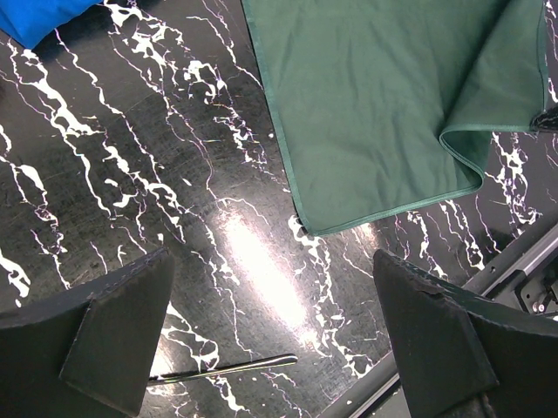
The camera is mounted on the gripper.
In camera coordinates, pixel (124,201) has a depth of 321 millimetres.
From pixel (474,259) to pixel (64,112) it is 498 millimetres.
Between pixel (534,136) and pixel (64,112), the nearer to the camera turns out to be pixel (64,112).
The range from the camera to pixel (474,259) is 445 millimetres.
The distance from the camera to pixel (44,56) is 305 millimetres.
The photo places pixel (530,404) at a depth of 63 millimetres.
